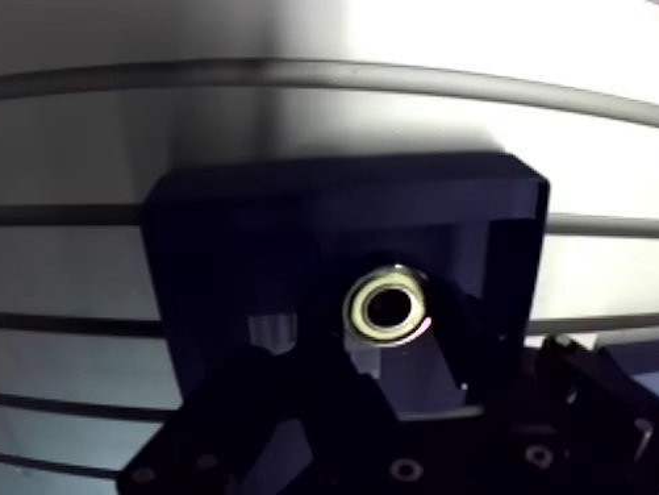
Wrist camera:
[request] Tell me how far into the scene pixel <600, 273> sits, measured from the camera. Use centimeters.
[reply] 20.1 cm
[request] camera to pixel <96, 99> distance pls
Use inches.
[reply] 6.0 in
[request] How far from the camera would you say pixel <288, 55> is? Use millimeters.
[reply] 152 mm
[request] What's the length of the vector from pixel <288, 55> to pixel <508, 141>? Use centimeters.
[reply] 8.3 cm
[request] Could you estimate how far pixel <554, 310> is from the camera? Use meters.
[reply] 0.207 m
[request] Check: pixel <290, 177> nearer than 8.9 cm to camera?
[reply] no
